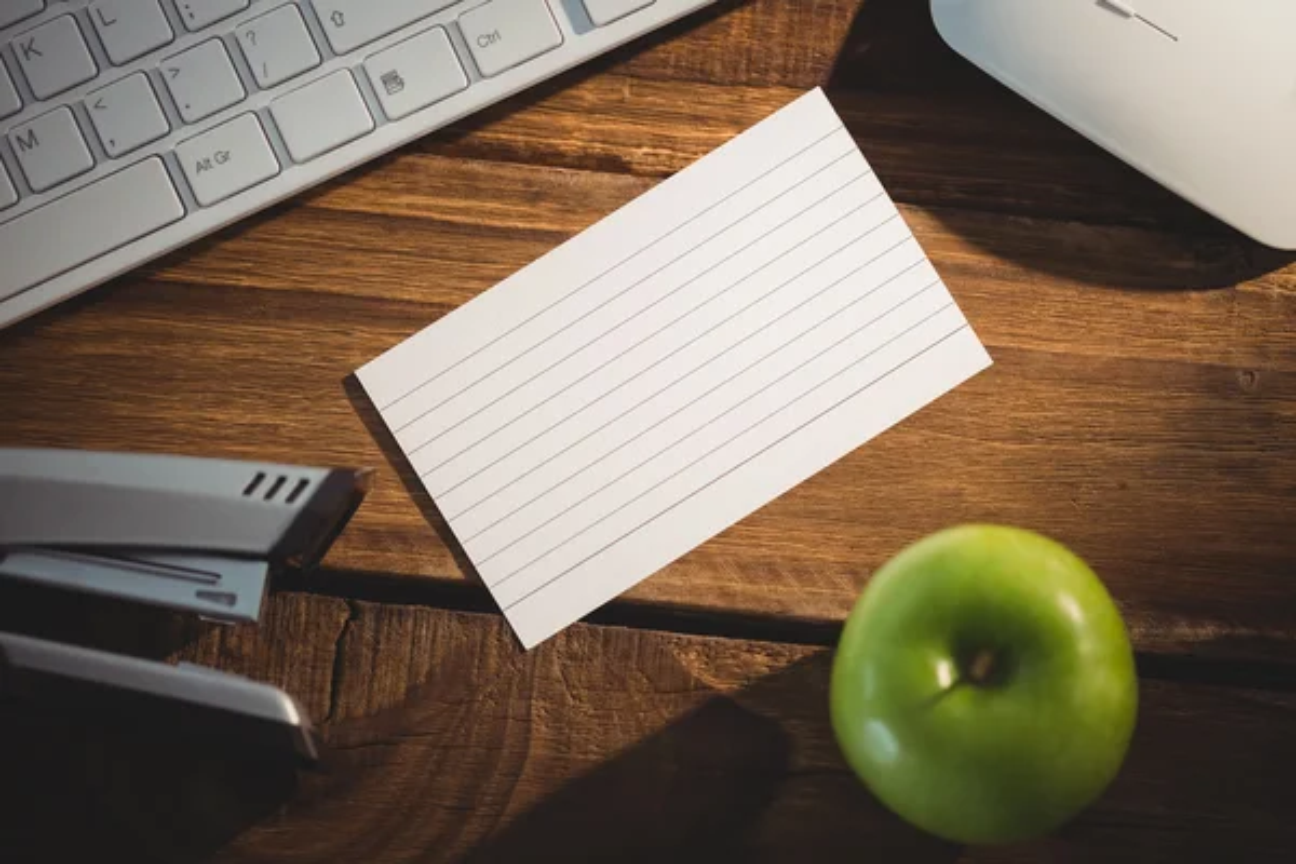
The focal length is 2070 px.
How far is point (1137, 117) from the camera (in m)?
0.475
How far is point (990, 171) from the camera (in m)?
0.500
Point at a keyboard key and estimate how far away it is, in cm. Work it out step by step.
Position in the image: (415, 74)
Edge pixels: (374, 91), (456, 57)
Apparent size = √((456 − 374)² + (91 − 57)²) = 89 px
True size ≈ 2.1 cm
Depth = focal length × true size ÷ apparent size = 2070 × 2.1 ÷ 89 = 48.8 cm
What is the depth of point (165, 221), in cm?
48.1
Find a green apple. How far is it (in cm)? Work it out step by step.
Position in the image: (986, 685)
Edge pixels: (979, 525), (992, 841)
Apparent size = √((992 − 979)² + (841 − 525)²) = 316 px
True size ≈ 6.8 cm
Depth = focal length × true size ÷ apparent size = 2070 × 6.8 ÷ 316 = 44.5 cm
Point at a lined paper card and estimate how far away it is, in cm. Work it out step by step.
Position in the image: (675, 368)
Edge pixels: (441, 510), (903, 225)
Apparent size = √((903 − 441)² + (510 − 225)²) = 543 px
True size ≈ 13.0 cm
Depth = focal length × true size ÷ apparent size = 2070 × 13.0 ÷ 543 = 49.6 cm
